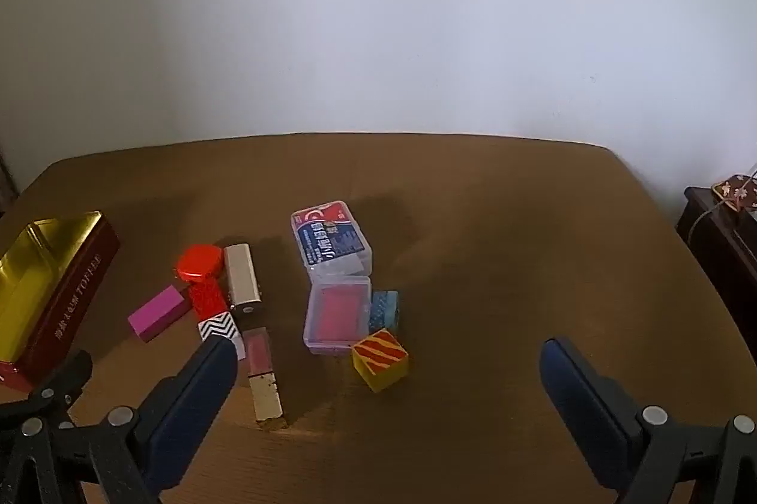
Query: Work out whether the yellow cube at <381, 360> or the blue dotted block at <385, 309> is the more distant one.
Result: blue dotted block
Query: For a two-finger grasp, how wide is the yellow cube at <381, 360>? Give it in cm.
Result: 3.6
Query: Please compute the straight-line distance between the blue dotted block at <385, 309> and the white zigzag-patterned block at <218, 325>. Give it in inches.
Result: 5.3
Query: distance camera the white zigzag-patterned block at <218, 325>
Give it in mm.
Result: 264
